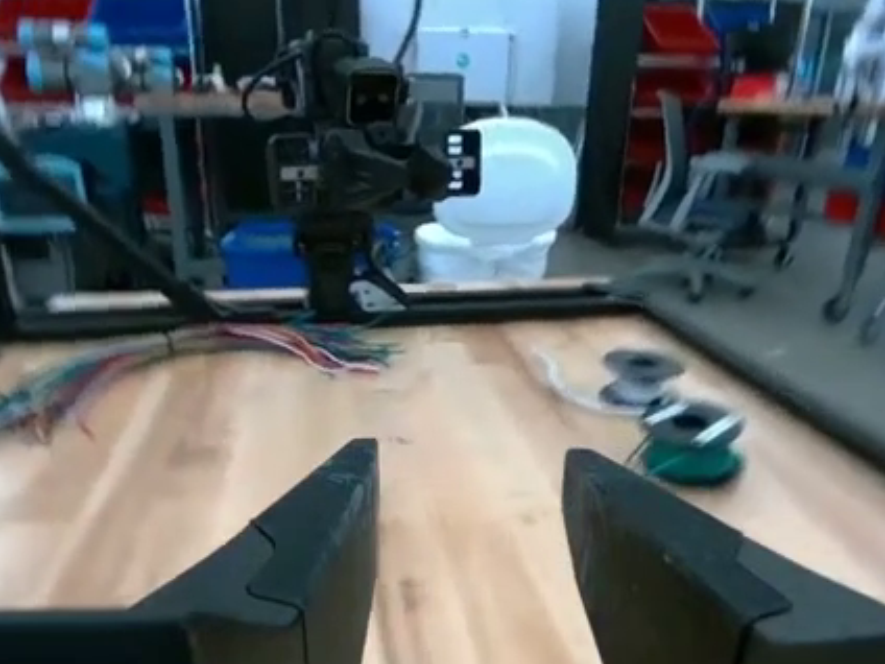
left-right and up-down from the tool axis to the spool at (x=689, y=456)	right: 170 mm, down: 161 mm
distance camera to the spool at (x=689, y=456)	443 mm
